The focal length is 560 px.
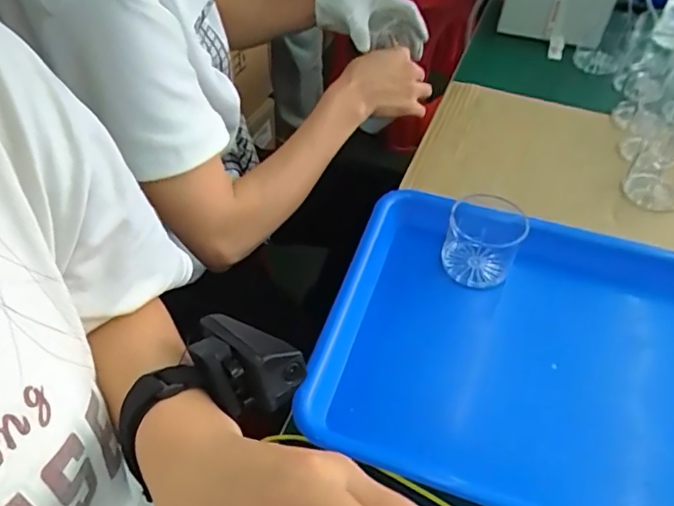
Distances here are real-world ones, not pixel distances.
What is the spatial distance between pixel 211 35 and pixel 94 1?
20.5cm

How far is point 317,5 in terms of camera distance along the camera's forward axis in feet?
2.187

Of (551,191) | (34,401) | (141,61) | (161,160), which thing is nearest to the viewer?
(34,401)

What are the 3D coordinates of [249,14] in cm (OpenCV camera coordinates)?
(-16.7, -45.3, 105.0)

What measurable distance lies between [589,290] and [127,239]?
387 millimetres

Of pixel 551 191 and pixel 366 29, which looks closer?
pixel 366 29

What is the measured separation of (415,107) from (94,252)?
0.385m

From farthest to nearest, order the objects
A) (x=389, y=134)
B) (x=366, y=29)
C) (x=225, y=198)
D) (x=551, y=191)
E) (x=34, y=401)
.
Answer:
(x=389, y=134) > (x=551, y=191) > (x=366, y=29) > (x=225, y=198) > (x=34, y=401)

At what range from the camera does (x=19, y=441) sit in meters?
0.223

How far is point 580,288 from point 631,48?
34.4 cm

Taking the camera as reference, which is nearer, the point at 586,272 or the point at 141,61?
the point at 141,61

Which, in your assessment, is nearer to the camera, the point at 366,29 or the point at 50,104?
the point at 50,104

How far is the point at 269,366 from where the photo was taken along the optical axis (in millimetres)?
271

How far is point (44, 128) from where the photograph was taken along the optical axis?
9.78 inches

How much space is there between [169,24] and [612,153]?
497 millimetres

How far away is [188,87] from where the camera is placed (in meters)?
0.420

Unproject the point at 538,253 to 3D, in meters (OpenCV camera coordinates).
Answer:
(0.171, 0.000, 0.484)

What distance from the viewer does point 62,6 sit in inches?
14.28

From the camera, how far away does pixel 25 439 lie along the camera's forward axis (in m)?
0.225

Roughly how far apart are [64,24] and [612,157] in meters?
0.569

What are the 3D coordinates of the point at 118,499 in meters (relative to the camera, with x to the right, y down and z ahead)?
(-0.118, 0.132, 0.292)

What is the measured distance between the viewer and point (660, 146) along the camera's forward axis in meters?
0.578

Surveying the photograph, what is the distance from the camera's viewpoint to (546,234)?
0.469 m
